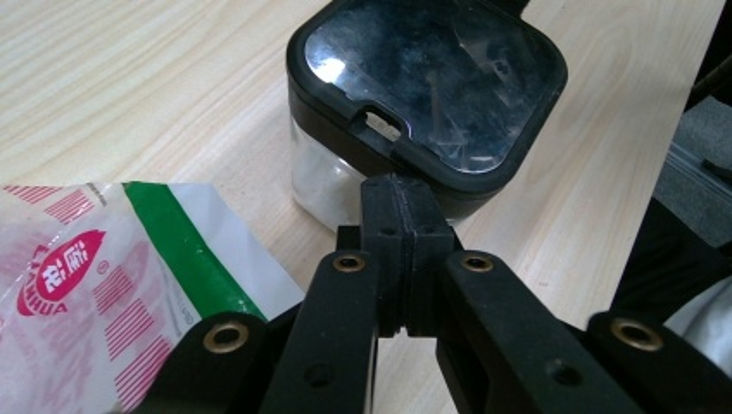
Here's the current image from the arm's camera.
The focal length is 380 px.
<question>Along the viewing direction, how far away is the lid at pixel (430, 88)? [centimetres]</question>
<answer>about 10.7 cm</answer>
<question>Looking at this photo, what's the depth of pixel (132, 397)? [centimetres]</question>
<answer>about 8.9 cm</answer>
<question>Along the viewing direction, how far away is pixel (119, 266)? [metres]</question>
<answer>about 0.104 m</answer>
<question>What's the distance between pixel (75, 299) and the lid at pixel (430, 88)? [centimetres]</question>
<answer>about 11.5 cm</answer>
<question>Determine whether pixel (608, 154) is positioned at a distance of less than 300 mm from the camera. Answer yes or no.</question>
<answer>yes</answer>
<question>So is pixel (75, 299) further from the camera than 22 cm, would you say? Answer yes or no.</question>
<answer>no</answer>
